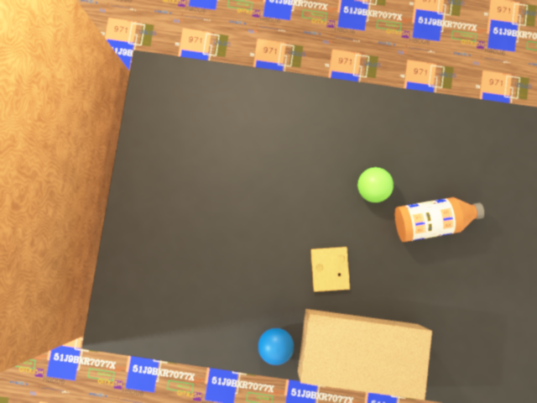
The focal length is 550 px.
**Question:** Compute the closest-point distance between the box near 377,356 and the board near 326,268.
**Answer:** 35 mm

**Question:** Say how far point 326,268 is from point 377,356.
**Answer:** 192 mm

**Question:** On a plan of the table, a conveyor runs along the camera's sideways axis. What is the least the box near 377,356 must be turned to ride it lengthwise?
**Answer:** 8°

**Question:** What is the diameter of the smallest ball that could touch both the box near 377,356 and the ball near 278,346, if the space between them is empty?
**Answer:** 16 mm

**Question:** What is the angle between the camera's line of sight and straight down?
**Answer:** 6°

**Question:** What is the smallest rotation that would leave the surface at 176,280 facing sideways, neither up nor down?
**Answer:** 90°

